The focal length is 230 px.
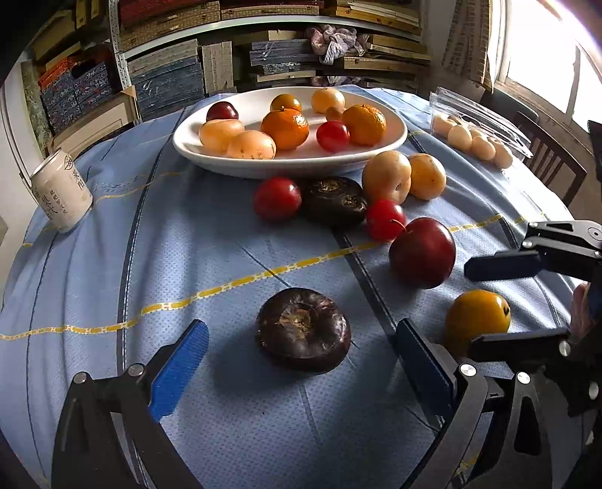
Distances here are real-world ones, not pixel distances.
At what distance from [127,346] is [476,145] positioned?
445 mm

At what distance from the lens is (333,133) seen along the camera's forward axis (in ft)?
0.617

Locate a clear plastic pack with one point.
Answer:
(482, 124)

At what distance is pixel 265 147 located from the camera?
0.567 ft

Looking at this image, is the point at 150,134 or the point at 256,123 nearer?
the point at 256,123

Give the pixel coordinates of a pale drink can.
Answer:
[62,190]

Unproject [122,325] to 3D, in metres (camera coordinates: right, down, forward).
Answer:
(-0.118, 0.045, 0.113)

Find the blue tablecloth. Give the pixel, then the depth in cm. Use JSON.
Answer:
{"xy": [113, 263], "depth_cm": 14.1}

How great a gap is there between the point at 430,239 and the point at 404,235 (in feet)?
0.050

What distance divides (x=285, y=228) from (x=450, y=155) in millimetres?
237

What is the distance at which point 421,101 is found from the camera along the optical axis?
433 mm

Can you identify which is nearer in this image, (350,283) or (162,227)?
(350,283)

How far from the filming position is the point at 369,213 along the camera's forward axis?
14.3 centimetres

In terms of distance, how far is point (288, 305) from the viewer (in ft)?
0.336

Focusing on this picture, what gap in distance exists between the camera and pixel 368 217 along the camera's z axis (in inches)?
5.64

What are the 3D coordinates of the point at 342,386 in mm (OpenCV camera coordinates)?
(19, 63, 99)

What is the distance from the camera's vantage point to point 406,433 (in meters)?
0.080

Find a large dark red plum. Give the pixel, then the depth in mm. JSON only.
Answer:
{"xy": [422, 253], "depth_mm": 107}

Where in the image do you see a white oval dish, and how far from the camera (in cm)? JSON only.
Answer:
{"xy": [290, 166], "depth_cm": 14.6}

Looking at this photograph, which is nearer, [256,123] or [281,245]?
[281,245]

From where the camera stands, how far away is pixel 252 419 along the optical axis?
0.088 metres

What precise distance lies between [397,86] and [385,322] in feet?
5.590
